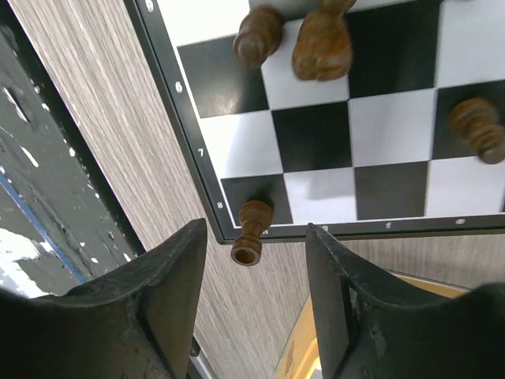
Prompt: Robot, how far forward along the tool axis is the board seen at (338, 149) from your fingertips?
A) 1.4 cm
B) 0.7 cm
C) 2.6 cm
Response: C

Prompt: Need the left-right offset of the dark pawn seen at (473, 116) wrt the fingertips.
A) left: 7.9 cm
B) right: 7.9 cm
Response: B

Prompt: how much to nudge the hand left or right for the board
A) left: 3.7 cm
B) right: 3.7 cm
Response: B

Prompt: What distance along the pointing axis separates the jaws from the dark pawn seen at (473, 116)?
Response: 1.5 cm.

